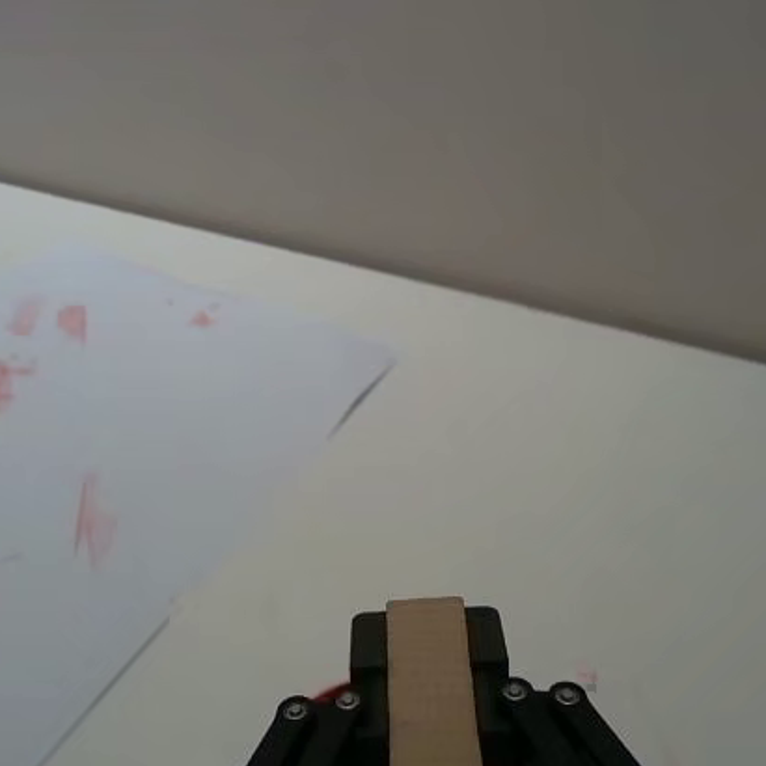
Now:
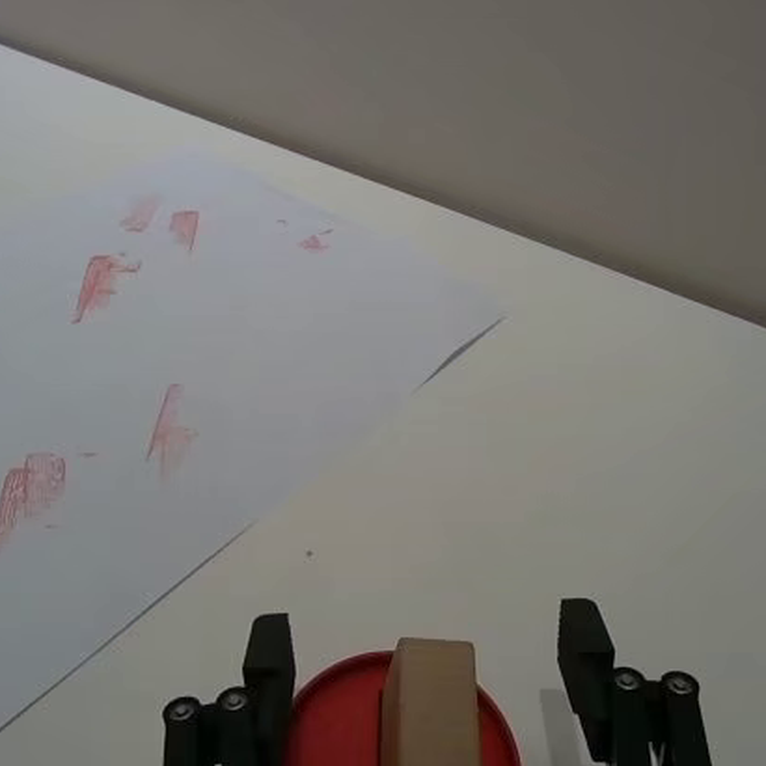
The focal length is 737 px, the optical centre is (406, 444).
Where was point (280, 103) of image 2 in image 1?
[153, 187]
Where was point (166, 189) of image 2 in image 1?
[53, 285]
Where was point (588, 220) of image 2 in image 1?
[461, 258]
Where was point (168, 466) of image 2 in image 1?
[96, 555]
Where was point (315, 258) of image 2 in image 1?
[210, 330]
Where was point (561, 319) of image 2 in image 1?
[452, 353]
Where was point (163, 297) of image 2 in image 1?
[65, 391]
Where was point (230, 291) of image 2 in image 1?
[131, 375]
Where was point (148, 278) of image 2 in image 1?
[47, 375]
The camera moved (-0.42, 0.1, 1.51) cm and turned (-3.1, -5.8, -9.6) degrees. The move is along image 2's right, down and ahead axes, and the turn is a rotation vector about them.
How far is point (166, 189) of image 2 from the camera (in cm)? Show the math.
In image 1: (53, 285)
Lens distortion: small
With the camera's turn undone = (53, 285) rotated by (3.1, 5.8, 9.6) degrees = (169, 201)
Parallax in y = 201 − 189 = 12 px
Pixels from centre = 201 − 444 = -243 px
Depth = (focal length × move down − pixels from centre × move ahead) / parallax = (737 × 0.1 − (-243) × 1.51) / 12 = (73.7 − (-366.93)) / 12 = 440.63 / 12 = 36.7 cm
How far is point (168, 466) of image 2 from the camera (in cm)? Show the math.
In image 1: (96, 555)
Lens distortion: small
With the camera's turn undone = (96, 555) rotated by (3.1, 5.8, 9.6) degrees = (171, 467)
Parallax in x = 171 − 168 = 3 px, too small to triangulate
Depth ≈ 24.9 cm
